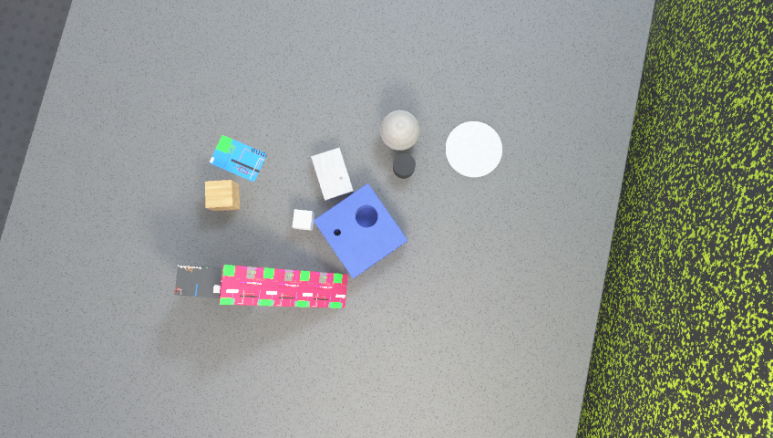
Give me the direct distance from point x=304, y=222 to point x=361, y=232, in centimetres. 9.8cm.
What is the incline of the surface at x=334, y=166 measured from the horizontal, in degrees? 0 deg.
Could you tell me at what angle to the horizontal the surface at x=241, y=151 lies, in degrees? 0 deg.
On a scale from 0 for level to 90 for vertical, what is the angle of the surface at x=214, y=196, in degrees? 0 deg.
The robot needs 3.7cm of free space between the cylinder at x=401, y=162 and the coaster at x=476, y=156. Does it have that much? Yes.
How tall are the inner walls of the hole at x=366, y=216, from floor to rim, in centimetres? 3.2cm.
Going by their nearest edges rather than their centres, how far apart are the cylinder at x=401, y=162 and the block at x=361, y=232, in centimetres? 5.0cm.
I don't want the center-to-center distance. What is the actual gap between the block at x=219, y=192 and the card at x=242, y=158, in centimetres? 1.4cm.
